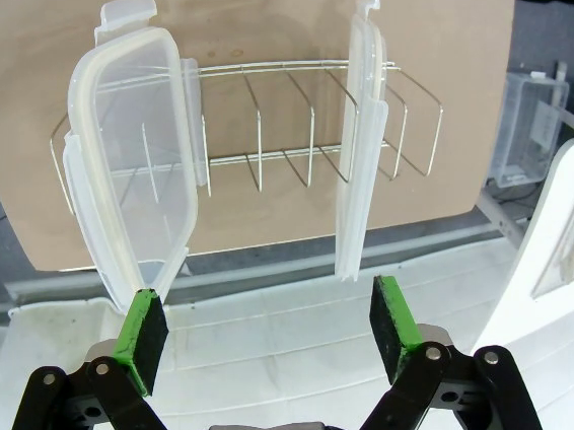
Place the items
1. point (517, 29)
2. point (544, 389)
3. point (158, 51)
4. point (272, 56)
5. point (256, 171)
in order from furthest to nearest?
point (517, 29) → point (544, 389) → point (256, 171) → point (272, 56) → point (158, 51)

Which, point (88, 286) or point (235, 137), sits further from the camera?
point (88, 286)

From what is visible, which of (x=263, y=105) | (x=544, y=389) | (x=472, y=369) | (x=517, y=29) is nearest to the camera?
(x=472, y=369)

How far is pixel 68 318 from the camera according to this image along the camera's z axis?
4.609ft

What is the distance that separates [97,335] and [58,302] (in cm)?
34.1

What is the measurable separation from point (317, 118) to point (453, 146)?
0.18m

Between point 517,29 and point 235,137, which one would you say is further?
point 517,29

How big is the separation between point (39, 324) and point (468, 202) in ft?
5.67

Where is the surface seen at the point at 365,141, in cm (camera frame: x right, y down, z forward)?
(4.3, -4.0, 19.7)

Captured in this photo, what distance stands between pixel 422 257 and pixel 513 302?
1.18 m

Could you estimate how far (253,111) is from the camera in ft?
1.10

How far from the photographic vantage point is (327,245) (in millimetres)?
1736

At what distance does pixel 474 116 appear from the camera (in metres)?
0.39

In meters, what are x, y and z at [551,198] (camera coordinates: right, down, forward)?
(0.451, -0.027, 0.515)

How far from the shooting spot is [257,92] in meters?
0.33

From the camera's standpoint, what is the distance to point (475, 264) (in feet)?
5.80

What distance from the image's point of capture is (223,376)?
130.9cm

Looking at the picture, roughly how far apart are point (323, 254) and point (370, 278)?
0.26 m

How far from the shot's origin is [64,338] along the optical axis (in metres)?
1.31

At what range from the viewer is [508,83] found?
1257mm

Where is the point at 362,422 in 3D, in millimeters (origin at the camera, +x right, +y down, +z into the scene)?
(269, 725, 1133)

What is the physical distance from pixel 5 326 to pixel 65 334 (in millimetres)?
486

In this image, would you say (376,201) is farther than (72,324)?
No
